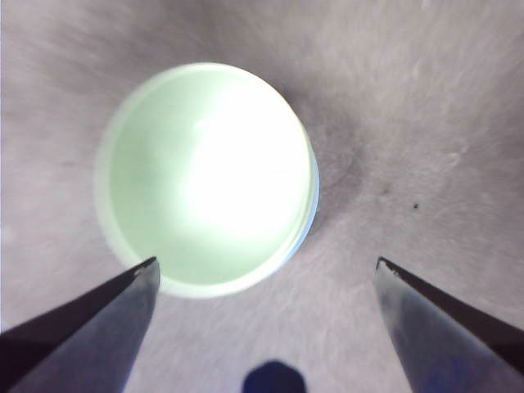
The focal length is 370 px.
[request] fingertips—the top green bowl at (208,175) distance in cm? Roughly is fine.
[reply] 17 cm
